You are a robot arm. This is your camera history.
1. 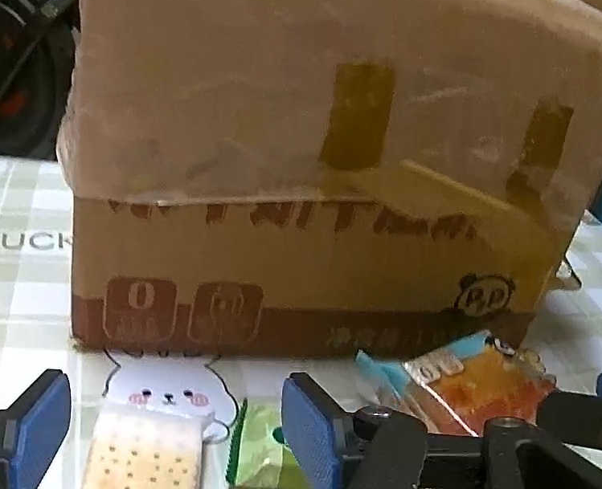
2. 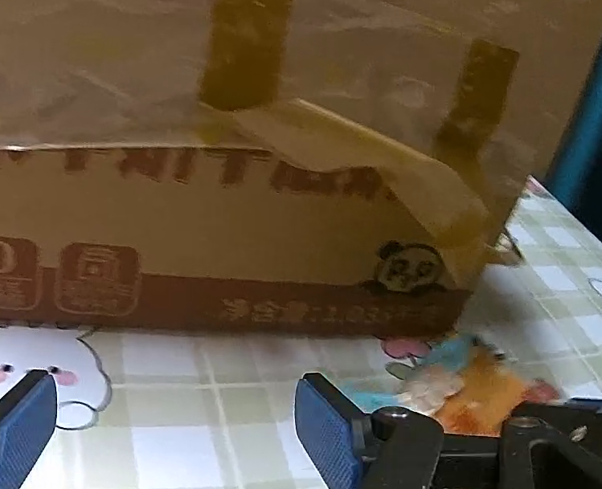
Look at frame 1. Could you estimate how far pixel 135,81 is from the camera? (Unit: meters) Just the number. 0.232
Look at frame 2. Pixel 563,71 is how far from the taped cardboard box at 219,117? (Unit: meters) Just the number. 0.169
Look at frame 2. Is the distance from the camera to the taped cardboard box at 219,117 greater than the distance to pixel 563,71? nope
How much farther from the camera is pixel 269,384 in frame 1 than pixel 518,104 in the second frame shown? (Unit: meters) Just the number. 0.056
